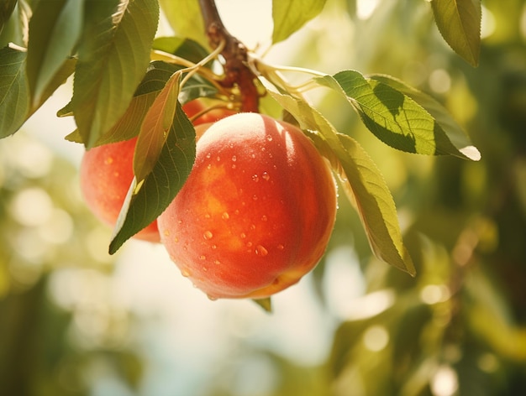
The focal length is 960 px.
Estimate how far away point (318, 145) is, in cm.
40.8
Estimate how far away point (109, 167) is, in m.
0.434
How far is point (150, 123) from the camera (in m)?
0.366
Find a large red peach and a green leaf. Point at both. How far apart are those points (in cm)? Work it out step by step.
Large red peach: at (250, 209), depth ≈ 38.0 cm
Green leaf: at (355, 182), depth ≈ 37.9 cm
Difference in the image plane ≈ 4.3 cm
Depth difference = 38.0 − 37.9 = 0.1 cm
Distance = √(difference in the image plane² + depth difference²) = √(4.3² + 0.1²) = 4.3 cm
